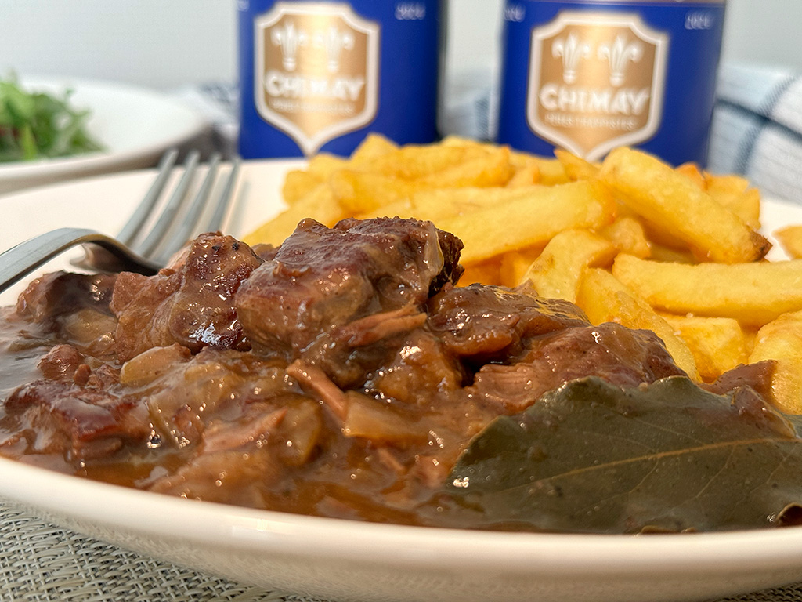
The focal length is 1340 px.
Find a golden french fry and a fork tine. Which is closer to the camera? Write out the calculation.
Golden french fry: at (531, 219), depth ≈ 33.8 cm
Fork tine: at (190, 214), depth ≈ 40.6 cm
Depths: 33.8 < 40.6
Closer: golden french fry
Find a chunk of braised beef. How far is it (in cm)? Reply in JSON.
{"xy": [347, 291], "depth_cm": 26.7}
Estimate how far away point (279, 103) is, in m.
0.482
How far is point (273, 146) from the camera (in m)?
0.496
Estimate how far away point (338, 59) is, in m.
0.472
